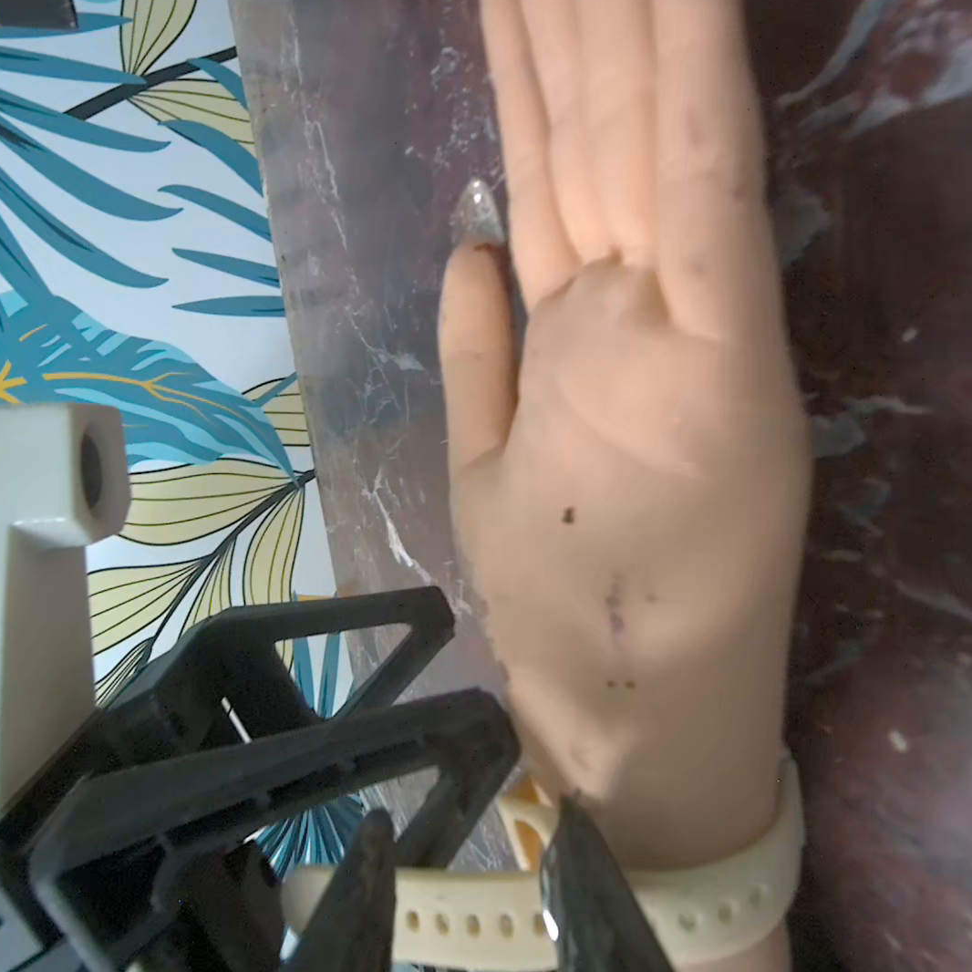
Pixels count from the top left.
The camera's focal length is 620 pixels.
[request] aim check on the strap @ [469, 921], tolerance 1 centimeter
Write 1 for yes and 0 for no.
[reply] 0
